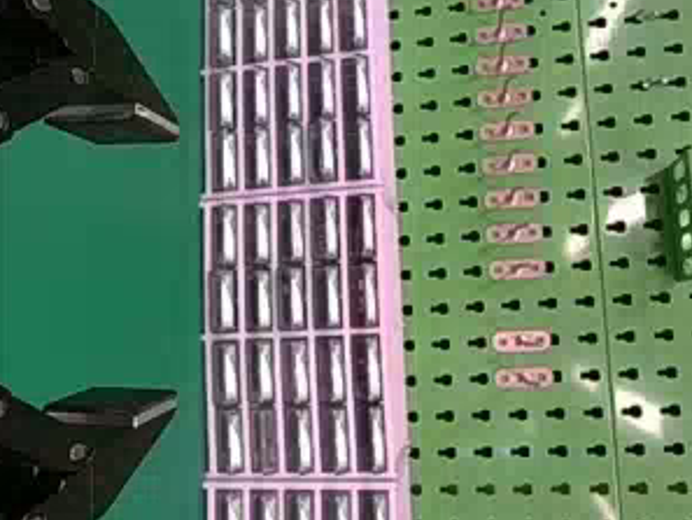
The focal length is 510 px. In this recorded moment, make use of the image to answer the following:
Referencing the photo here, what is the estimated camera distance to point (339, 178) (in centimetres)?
59.4

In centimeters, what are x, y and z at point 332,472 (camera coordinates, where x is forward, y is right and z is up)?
(56.4, -1.4, -23.8)

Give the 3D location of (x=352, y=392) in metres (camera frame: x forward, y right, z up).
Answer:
(0.566, 0.009, -0.150)

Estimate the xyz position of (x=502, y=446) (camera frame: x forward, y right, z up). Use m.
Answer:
(0.664, 0.213, -0.255)

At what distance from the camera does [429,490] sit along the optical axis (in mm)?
682

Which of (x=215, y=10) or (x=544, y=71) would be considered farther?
(x=544, y=71)

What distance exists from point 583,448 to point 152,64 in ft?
2.294

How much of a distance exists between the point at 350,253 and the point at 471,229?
21.3cm

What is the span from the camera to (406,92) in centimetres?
74.6

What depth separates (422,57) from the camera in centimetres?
74.5

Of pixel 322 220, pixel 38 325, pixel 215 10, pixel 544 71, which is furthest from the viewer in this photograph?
pixel 544 71

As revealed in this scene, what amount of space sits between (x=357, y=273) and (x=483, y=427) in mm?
290

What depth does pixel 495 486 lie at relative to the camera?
2.168 ft

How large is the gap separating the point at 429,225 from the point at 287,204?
22.0 centimetres

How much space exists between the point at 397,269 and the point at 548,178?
24.9 centimetres

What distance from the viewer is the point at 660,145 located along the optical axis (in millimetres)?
652

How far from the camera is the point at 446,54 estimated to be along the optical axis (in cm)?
73.7

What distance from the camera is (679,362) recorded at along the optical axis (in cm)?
61.9

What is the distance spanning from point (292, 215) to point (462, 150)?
0.915 ft

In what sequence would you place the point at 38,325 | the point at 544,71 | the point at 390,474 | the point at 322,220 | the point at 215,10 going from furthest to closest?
the point at 544,71 → the point at 215,10 → the point at 322,220 → the point at 390,474 → the point at 38,325

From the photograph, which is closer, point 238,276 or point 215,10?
point 238,276

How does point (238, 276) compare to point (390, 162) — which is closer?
point (238, 276)

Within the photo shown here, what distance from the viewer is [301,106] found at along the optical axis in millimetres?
614
